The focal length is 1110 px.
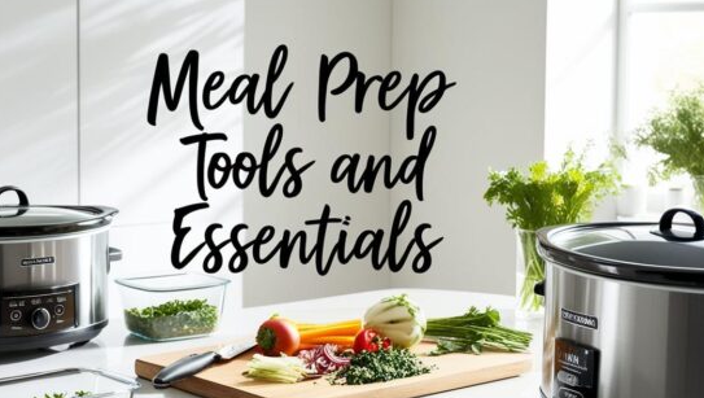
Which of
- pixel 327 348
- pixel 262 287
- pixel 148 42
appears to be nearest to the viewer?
pixel 327 348

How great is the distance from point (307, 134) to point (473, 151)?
0.75m

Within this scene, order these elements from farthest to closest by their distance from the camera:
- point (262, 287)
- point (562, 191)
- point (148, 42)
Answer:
point (262, 287) > point (148, 42) > point (562, 191)

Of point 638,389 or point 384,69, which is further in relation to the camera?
point 384,69

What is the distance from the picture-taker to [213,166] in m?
3.82

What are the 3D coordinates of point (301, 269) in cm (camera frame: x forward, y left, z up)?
(508, 23, -32)

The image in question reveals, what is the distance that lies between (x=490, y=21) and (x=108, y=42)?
1894 mm

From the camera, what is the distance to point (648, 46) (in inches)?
186

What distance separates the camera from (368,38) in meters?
5.16

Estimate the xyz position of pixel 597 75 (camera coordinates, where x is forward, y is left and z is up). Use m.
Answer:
(4.75, -1.04, 0.52)

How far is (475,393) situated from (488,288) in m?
3.14

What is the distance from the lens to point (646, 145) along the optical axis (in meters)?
4.29

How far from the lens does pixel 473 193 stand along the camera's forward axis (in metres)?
4.95

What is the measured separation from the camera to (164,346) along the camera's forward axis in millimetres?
2034

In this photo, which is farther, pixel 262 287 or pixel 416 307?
pixel 262 287

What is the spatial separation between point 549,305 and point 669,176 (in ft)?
8.79

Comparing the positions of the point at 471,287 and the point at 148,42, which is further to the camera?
the point at 471,287

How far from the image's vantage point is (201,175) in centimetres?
372

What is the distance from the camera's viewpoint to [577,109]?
15.5 feet

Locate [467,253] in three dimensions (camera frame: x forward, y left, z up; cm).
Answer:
(499, -52, -24)

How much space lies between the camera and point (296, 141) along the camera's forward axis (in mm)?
4985

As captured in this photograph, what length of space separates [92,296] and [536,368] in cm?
80

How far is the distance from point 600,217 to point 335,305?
7.76 feet
